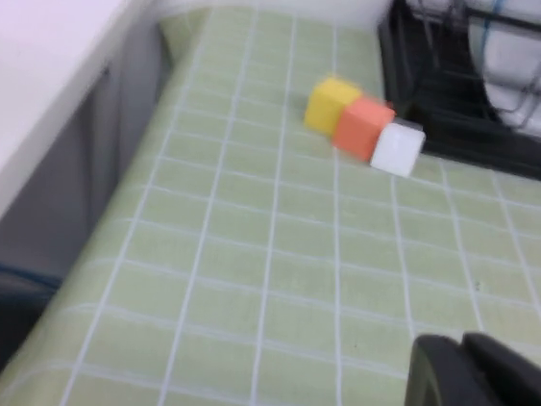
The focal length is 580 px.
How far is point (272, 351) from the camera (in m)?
0.339
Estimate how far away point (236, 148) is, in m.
0.490
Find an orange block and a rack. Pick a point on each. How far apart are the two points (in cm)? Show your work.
Orange block: pixel (362, 121), depth ≈ 49.2 cm
Rack: pixel (435, 88), depth ≈ 57.4 cm
Offset across the image ≈ 10.1 cm
Depth offset = 57.4 − 49.2 = 8.2 cm
Distance = √(offset across the image² + depth offset²) = √(10.1² + 8.2²) = 13.0 cm
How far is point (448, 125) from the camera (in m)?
0.518
